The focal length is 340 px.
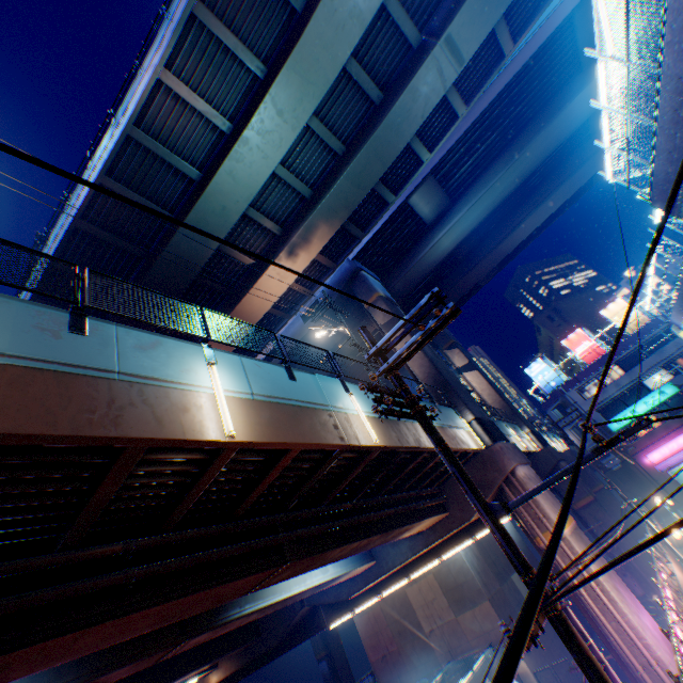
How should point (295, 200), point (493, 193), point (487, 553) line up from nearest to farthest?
point (295, 200) < point (493, 193) < point (487, 553)

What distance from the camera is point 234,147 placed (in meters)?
15.4

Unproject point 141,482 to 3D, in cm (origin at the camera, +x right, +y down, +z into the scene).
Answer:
(-381, 269, 650)

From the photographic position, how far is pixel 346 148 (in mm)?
18906

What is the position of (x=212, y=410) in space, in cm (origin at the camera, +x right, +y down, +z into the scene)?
(-253, 136, 673)

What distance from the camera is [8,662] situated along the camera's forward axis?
217 inches

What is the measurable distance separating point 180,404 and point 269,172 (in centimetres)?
1419

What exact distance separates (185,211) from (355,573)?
22.5 metres

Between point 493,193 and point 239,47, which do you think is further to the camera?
point 493,193

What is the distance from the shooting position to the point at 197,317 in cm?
829

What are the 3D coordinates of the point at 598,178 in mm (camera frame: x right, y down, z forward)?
(24872, -15771, 33094)

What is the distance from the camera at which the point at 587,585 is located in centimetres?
1426

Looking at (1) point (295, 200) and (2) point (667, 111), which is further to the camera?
(1) point (295, 200)

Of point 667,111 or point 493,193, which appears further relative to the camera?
point 493,193

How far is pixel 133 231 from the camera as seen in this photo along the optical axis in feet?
57.7

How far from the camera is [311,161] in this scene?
18.9 meters

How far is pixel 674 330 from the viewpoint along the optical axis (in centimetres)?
3020

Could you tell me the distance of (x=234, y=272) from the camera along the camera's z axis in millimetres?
21719

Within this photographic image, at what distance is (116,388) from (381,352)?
4.56m

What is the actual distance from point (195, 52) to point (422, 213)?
17.6 meters

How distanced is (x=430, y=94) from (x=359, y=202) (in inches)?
247

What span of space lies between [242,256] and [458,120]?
51.2 feet

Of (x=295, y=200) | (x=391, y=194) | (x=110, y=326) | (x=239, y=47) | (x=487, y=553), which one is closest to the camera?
(x=110, y=326)
